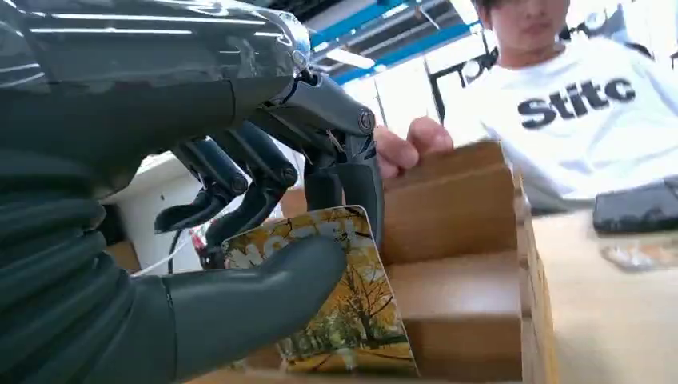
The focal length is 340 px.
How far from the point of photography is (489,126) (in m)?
0.741

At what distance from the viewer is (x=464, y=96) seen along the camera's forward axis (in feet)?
2.598

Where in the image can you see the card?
[344, 311]

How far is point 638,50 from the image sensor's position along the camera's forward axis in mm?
718
